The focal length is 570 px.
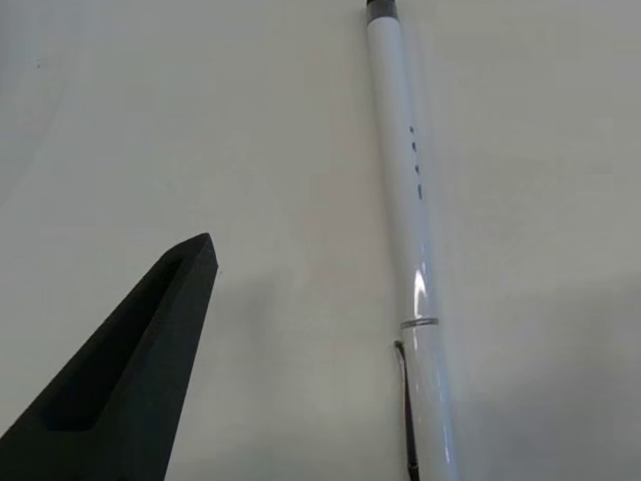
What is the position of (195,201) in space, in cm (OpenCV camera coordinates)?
(-3.3, -1.0, 16.1)

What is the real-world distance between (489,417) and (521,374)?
0.044 ft

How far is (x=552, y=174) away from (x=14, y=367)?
14.9 centimetres

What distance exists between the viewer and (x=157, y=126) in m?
0.17

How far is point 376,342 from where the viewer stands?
144mm

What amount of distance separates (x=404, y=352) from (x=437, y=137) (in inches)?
2.32

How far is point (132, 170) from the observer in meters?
0.17

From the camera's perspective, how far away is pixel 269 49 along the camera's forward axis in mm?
170

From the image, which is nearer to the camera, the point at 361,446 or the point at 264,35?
the point at 361,446

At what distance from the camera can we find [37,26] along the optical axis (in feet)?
0.60

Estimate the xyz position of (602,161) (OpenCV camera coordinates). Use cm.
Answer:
(7.6, -2.2, 14.7)

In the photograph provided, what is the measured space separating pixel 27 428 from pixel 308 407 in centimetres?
7.6

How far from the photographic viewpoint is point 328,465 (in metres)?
0.14

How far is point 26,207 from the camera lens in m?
0.17

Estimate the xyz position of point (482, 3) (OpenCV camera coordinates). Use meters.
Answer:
(0.047, -0.068, 0.164)

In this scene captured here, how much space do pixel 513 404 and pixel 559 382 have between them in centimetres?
1.3

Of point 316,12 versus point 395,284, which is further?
point 316,12

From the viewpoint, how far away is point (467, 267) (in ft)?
0.48

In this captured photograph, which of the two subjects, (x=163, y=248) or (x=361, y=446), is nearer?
(x=361, y=446)

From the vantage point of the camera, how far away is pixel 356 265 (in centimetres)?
15.0

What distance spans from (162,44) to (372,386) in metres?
0.11
